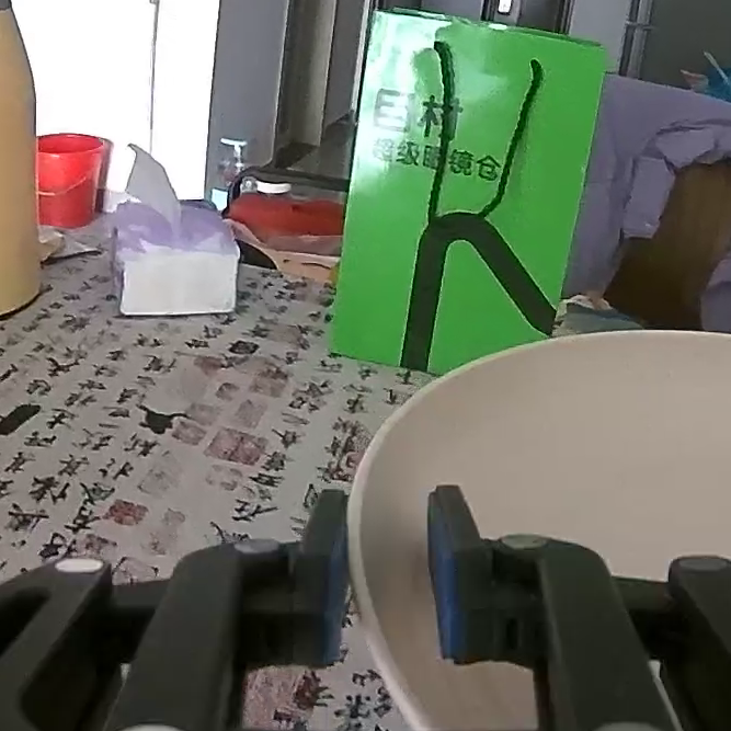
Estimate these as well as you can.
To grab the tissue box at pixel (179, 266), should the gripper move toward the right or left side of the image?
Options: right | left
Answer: left
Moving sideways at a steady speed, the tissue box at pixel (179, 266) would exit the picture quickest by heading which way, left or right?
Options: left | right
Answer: left
